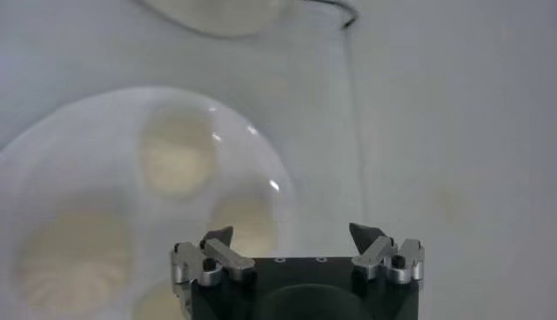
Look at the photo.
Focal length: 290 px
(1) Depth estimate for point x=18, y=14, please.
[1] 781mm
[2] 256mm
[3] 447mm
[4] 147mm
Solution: [2] 256mm
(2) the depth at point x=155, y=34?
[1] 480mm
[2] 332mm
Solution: [2] 332mm
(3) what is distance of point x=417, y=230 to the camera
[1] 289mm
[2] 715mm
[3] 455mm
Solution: [3] 455mm
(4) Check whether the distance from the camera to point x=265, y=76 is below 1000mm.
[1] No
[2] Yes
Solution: [2] Yes
